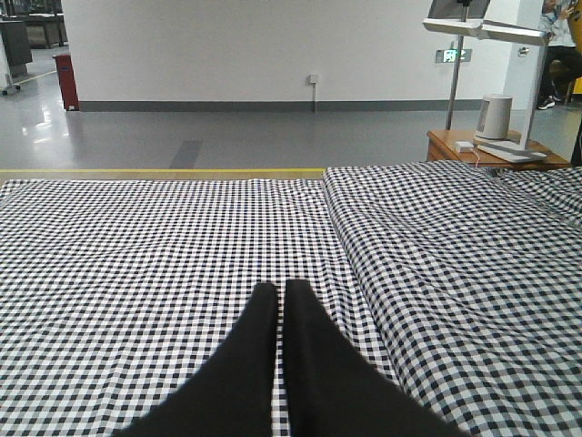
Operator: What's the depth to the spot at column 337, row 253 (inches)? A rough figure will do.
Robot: Approx. 41in
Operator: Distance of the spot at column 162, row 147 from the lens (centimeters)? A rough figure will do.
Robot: Approx. 346cm
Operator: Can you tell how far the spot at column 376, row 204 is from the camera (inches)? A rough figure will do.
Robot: Approx. 45in
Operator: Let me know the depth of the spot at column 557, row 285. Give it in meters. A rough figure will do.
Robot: Approx. 0.76m
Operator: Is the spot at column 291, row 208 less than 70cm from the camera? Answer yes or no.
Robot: No
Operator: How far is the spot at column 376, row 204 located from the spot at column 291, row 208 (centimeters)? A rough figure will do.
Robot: Approx. 24cm
